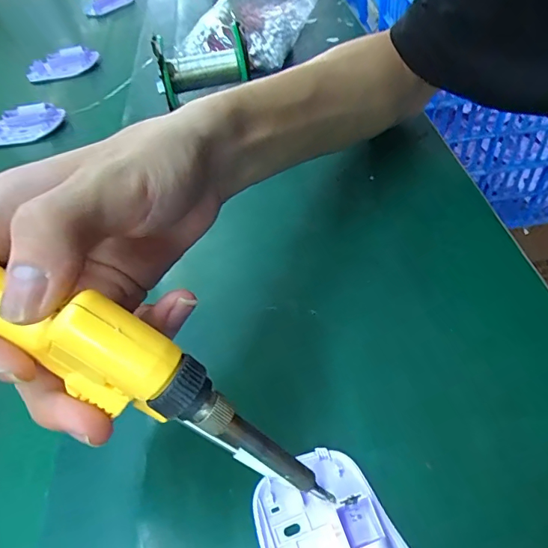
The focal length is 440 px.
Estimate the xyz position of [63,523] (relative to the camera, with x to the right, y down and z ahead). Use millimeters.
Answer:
(-98, 116, 206)

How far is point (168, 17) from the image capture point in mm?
670

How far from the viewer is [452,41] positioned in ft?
0.95

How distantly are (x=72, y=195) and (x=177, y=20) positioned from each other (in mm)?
660

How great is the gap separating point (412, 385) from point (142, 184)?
191 mm

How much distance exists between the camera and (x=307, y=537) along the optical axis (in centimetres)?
20.0

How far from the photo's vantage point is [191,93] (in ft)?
1.35

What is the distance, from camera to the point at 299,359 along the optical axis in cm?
27.3

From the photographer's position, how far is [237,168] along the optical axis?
22.5 cm

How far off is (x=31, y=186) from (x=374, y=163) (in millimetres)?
287

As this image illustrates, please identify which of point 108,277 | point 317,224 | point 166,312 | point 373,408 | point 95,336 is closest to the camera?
point 95,336

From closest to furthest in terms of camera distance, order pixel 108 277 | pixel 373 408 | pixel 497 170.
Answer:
1. pixel 108 277
2. pixel 373 408
3. pixel 497 170

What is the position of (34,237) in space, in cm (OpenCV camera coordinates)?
(-6.8, -1.0, 12.5)

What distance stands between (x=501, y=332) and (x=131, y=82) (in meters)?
0.40

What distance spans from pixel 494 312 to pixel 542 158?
19.26 inches

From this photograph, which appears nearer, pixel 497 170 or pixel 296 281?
pixel 296 281

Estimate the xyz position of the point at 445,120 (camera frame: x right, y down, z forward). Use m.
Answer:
(0.231, -0.208, 0.598)

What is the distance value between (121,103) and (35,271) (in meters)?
0.40

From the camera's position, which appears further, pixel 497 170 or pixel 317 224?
pixel 497 170

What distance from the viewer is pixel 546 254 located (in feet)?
3.01

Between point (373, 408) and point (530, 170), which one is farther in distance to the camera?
point (530, 170)

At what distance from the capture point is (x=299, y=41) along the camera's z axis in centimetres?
55.6

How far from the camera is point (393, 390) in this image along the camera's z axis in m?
0.26
